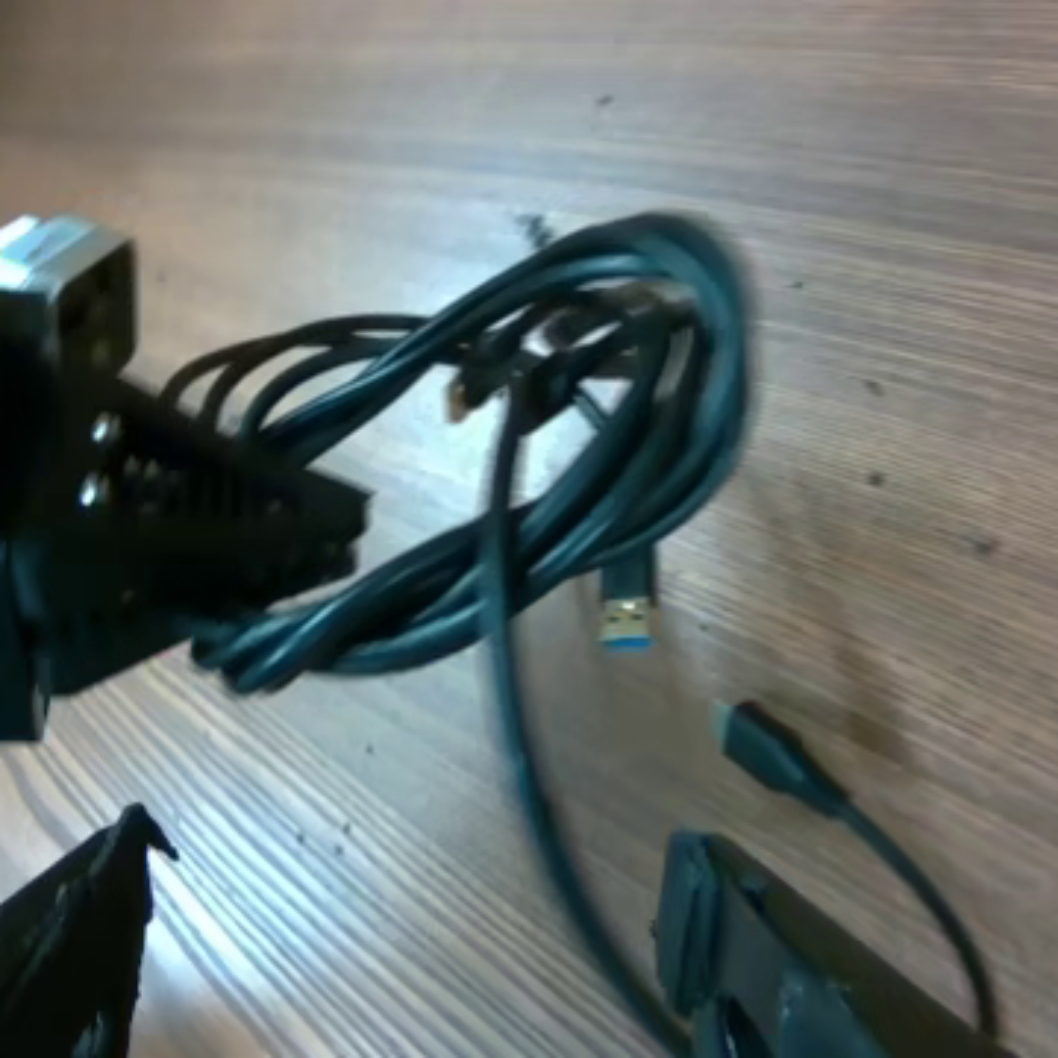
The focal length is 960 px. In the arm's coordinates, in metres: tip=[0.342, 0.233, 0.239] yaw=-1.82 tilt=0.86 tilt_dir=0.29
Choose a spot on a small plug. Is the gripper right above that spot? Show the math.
Small plug: at (762, 745)
Where the gripper would land: (818, 825)
Offset right in the picture ≈ -0.015 m
Offset up in the picture ≈ 0.025 m
Picture right, in the arm's axes = (cos(yaw), sin(yaw)) = (cos(-1.82), sin(-1.82)) = (-0.247, -0.969)
Picture up, in the arm's axes = (-sin(yaw), cos(yaw)) = (0.969, -0.247)
Move = offset right * picture right + offset up * picture up = -0.015 * (-0.247, -0.969) + 0.025 * (0.969, -0.247) = (0.028, 0.008) m
New position = tip + move = (0.342, 0.233) + (0.028, 0.008) = (0.370, 0.241) m
Length of the move = sqrt(0.028^2 + 0.008^2) = 0.029 m
Lined up (within 0.02 m)? 0.029 >= 0.02, so no
